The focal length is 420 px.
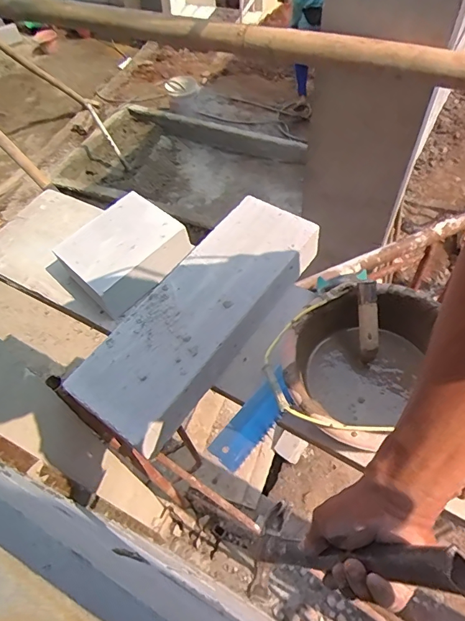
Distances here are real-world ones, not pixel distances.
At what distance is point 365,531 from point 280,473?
1.924m

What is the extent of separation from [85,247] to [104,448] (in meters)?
0.580

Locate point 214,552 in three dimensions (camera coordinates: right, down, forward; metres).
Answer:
(-0.080, 1.090, 1.905)

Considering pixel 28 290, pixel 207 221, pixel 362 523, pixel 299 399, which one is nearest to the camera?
pixel 362 523

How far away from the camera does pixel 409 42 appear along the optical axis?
0.898 meters

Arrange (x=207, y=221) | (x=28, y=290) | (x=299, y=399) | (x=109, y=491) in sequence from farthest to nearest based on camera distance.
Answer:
(x=207, y=221)
(x=109, y=491)
(x=28, y=290)
(x=299, y=399)

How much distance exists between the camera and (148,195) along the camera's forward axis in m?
2.801

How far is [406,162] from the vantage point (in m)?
1.101

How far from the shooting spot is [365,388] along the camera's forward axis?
69.9 centimetres

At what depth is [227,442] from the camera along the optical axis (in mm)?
773

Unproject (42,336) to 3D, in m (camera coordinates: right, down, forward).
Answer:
(-1.053, 0.146, 2.347)

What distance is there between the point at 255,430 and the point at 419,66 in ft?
2.751

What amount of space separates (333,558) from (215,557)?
1.796m

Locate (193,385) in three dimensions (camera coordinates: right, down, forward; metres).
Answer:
(-0.069, 0.134, 0.756)

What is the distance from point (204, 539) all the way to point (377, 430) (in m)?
1.658

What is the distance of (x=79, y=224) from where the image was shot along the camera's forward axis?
3.582ft

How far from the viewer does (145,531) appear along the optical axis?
150.8cm

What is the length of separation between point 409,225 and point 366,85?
75.11 inches

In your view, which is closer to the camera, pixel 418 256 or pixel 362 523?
pixel 362 523

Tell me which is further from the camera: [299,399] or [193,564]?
[193,564]

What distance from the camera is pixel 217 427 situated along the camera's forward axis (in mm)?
2206

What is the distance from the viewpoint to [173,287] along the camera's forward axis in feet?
2.773

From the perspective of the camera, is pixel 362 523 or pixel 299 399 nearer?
pixel 362 523
